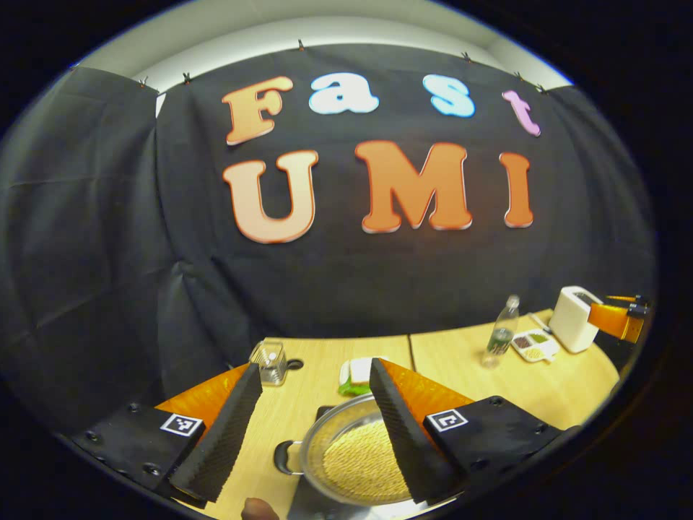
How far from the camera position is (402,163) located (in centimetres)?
62.6

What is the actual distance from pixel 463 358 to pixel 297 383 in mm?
465

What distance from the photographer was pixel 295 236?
0.699 meters

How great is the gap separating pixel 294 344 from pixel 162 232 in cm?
63.8

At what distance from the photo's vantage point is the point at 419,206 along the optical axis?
0.658 meters

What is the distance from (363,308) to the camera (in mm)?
754

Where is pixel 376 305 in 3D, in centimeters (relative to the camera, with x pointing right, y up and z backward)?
(10.2, -17.1, -74.9)

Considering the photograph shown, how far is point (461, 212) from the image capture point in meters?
0.657

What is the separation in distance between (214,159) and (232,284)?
525 mm

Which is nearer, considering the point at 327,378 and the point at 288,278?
the point at 327,378

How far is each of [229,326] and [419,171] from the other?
92.4 centimetres

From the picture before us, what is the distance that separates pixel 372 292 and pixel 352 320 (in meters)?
0.134

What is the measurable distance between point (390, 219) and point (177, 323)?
2.726 ft

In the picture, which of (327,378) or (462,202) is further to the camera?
(462,202)

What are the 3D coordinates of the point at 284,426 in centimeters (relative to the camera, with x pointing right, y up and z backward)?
(-11.2, -39.8, -35.2)

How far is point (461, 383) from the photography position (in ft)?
1.459

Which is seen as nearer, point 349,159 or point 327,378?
point 327,378

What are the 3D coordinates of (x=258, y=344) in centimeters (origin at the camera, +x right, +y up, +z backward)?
(-23.4, -26.8, -56.3)

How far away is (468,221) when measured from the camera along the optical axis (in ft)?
2.175

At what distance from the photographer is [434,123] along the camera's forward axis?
1.921 feet

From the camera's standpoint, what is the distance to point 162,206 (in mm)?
609
